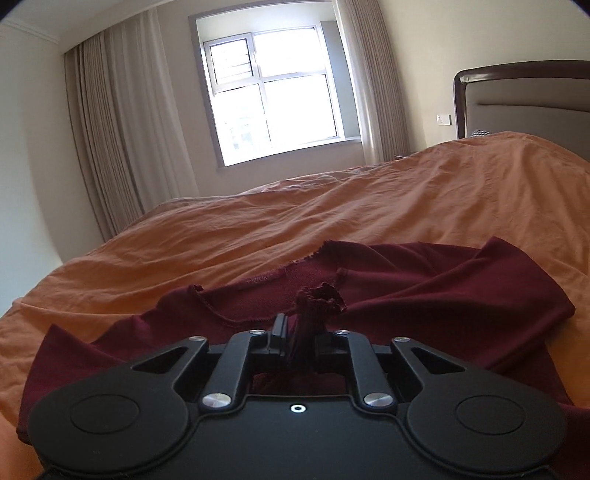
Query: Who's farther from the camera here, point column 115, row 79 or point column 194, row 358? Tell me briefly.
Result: Point column 115, row 79, by depth.
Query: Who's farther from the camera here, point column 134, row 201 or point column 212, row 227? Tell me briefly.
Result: Point column 134, row 201, by depth.
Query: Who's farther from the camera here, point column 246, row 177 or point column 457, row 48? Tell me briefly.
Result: Point column 246, row 177, by depth.
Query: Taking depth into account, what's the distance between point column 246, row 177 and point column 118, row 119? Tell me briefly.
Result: About 1.40 metres.
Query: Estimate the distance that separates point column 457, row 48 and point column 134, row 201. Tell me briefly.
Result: Best guess: 2.96 metres.
